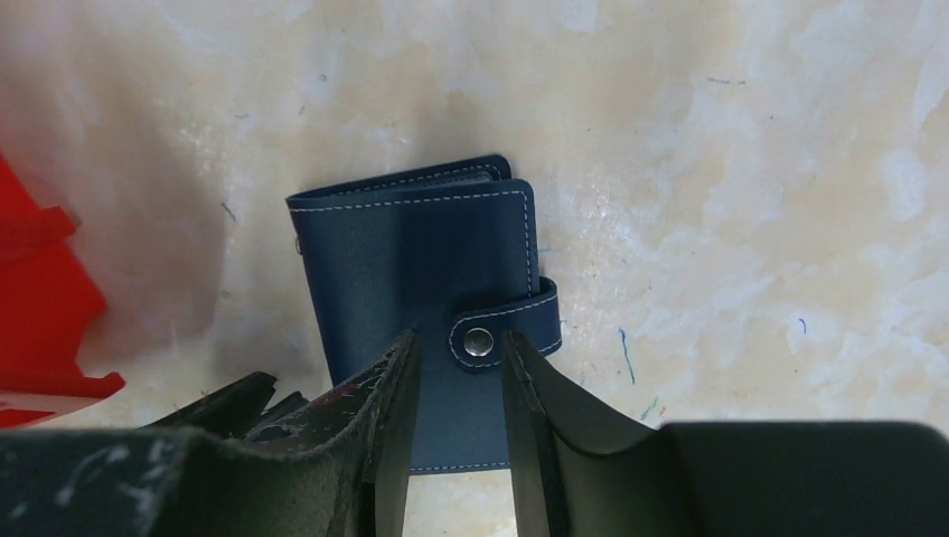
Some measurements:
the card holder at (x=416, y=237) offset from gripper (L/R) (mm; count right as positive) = -14
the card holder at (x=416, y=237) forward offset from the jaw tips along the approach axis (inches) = 1
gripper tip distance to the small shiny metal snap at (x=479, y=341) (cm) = 1
